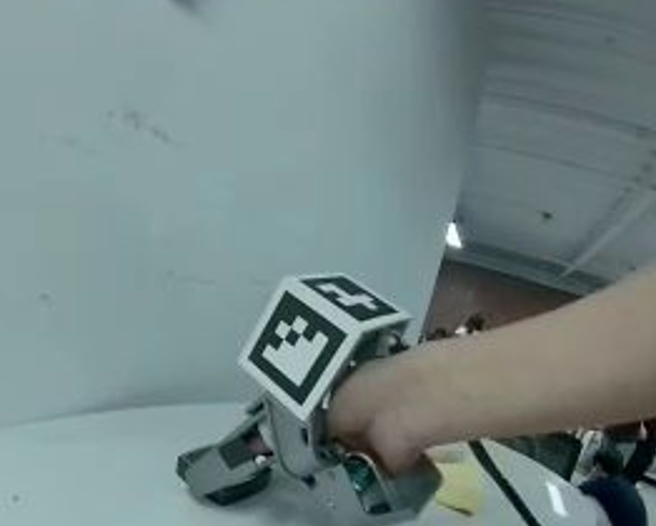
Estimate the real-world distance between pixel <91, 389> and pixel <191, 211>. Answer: 24.7 centimetres
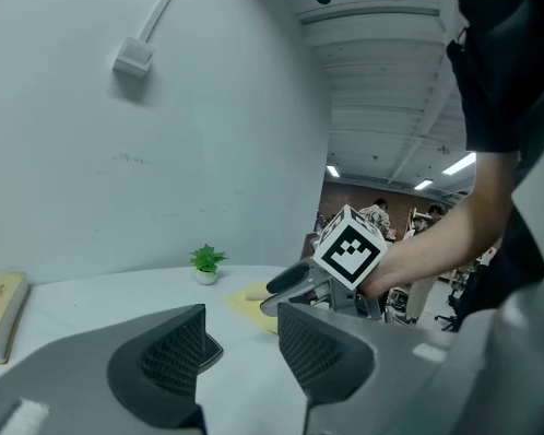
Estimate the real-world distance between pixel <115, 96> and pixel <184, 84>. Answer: 21.9 centimetres
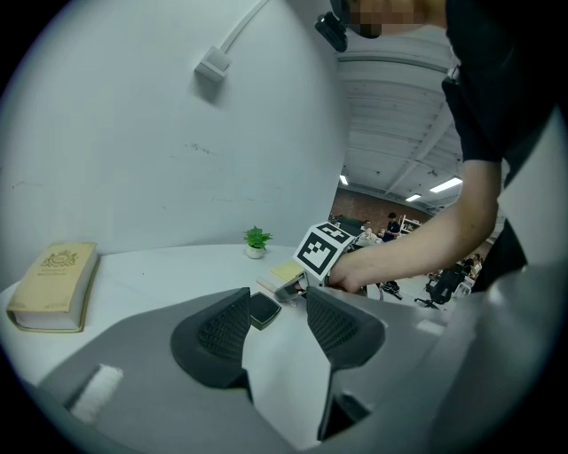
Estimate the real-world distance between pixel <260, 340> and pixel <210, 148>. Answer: 51.8 centimetres
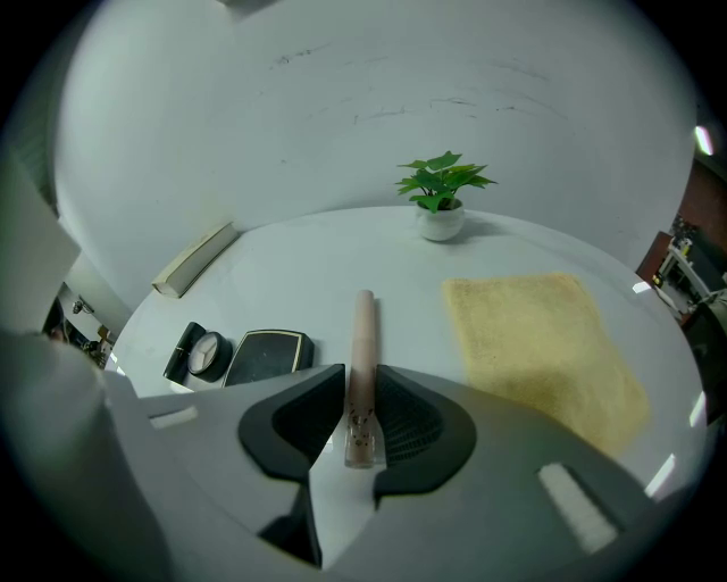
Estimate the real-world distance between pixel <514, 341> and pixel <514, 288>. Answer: 5.8 centimetres
